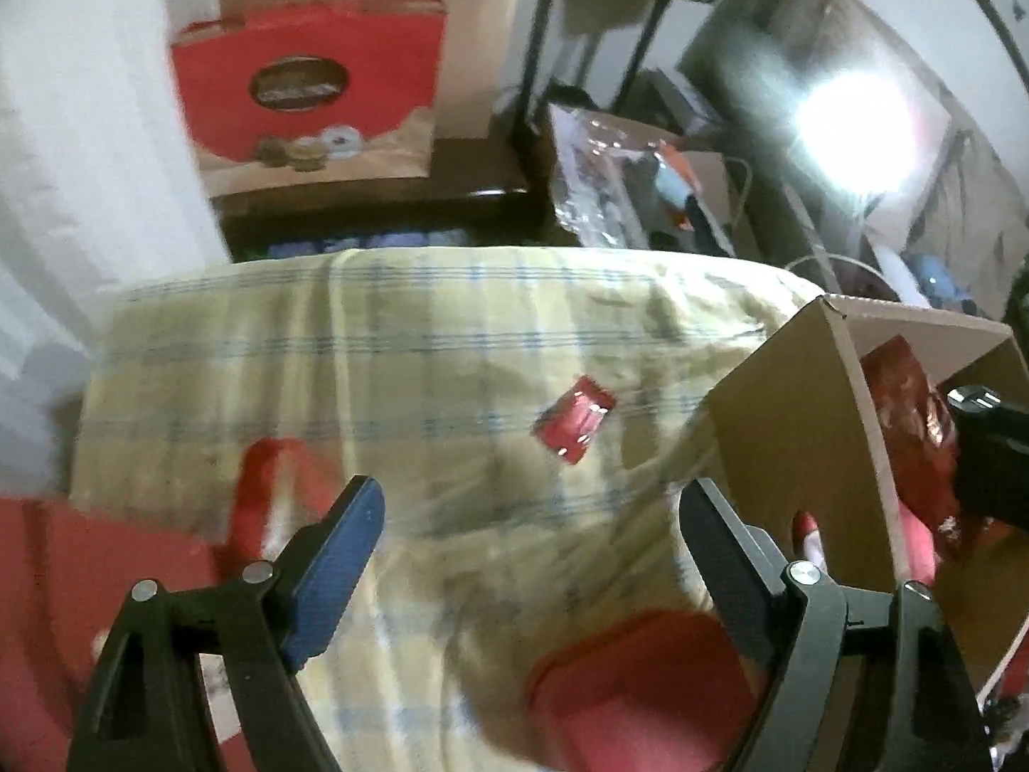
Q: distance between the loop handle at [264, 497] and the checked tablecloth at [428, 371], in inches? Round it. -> 4 in.
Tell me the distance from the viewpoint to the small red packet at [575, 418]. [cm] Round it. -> 22 cm.
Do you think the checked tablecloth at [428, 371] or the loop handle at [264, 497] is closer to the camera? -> The loop handle.
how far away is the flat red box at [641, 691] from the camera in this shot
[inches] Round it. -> 5 in.
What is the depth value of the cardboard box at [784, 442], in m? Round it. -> 0.18 m.
